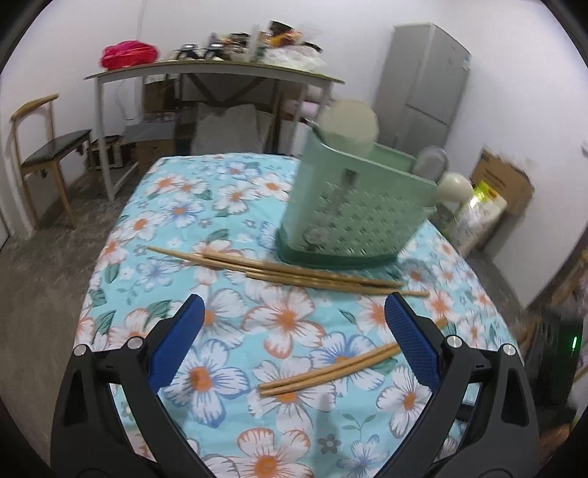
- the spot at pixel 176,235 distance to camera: 24 centimetres.
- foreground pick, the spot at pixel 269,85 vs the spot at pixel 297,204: The spot at pixel 297,204.
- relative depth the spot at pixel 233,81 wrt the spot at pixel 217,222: 120 centimetres.
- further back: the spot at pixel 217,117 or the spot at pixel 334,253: The spot at pixel 217,117.
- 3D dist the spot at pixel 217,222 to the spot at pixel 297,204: 11 centimetres.
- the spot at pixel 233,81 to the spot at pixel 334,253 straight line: 183 centimetres.
